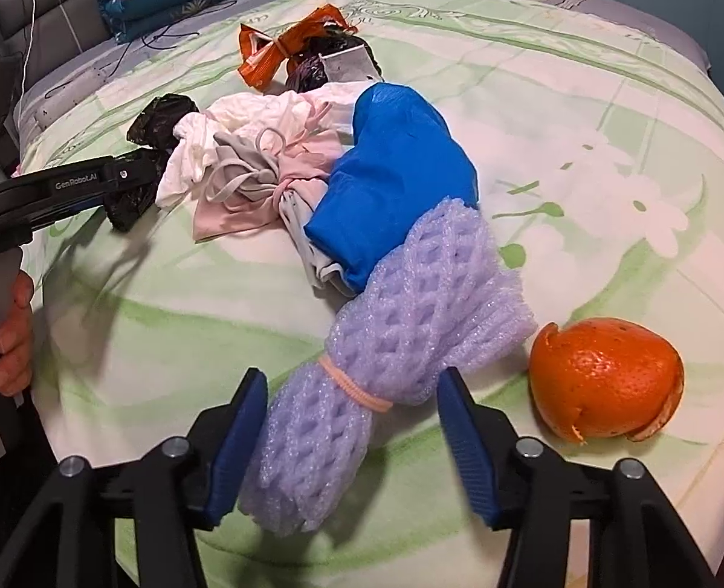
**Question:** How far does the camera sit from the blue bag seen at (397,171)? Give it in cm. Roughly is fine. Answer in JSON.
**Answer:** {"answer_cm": 15}

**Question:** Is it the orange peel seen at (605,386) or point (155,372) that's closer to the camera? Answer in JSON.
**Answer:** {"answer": "orange peel seen at (605,386)"}

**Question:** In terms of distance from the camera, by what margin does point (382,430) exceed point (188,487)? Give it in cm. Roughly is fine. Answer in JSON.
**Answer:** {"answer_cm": 6}

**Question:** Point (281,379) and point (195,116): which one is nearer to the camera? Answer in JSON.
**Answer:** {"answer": "point (281,379)"}

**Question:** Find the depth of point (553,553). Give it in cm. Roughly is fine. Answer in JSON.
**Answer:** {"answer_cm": 5}

